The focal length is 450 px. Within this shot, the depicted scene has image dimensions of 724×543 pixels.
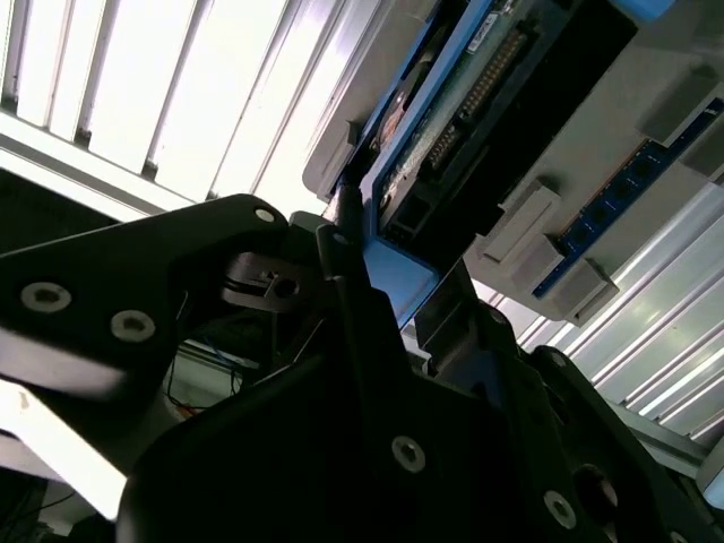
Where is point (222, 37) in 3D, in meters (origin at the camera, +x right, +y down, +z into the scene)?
(-0.071, -0.118, 0.228)

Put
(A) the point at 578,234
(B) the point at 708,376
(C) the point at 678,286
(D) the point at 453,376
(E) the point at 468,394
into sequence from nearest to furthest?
(E) the point at 468,394, (D) the point at 453,376, (A) the point at 578,234, (C) the point at 678,286, (B) the point at 708,376

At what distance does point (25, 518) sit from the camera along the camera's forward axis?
1.63m

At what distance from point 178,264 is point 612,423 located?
0.10 meters

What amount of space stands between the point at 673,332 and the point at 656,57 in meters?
0.20

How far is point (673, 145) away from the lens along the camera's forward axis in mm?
226

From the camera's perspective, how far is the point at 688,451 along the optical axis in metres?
0.40

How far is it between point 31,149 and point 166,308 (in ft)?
0.85

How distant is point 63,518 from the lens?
5.337ft

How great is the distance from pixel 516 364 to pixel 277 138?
7.85 inches

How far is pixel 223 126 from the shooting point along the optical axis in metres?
0.25

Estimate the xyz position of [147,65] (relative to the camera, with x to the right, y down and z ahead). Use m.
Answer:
(-0.113, -0.108, 0.235)

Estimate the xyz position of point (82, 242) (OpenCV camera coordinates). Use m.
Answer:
(-0.049, -0.004, 0.079)

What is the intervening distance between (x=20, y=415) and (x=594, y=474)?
4.13 inches

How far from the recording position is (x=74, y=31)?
0.23 meters

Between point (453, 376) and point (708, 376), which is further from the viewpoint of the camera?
point (708, 376)

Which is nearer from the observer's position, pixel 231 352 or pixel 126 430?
pixel 126 430

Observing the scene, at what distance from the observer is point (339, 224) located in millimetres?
125

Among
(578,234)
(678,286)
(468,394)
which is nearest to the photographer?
(468,394)

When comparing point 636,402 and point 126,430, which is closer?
point 126,430

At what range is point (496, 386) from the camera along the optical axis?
9.5 cm

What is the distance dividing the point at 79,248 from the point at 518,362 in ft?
0.30

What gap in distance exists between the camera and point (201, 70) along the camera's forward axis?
0.24 meters
